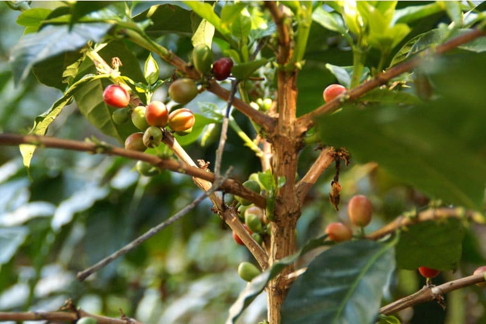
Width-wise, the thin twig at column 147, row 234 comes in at 0.3 cm.
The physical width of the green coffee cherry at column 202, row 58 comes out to 1.0 cm.
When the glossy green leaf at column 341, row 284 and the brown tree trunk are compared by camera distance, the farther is the brown tree trunk.
